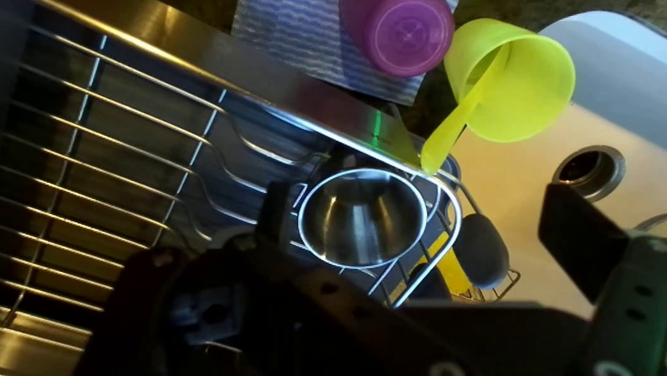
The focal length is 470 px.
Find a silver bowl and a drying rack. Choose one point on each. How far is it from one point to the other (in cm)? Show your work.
Silver bowl: pixel (362, 223), depth ≈ 35.3 cm
Drying rack: pixel (183, 39), depth ≈ 27.1 cm
Offset across the image ≈ 16.3 cm
Depth offset = 35.3 - 27.1 = 8.2 cm
Total distance = √(offset across the image² + depth offset²) = √(16.3² + 8.2²) = 18.2 cm
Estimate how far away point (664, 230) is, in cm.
76.1
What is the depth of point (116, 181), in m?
0.380
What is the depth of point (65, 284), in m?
0.426
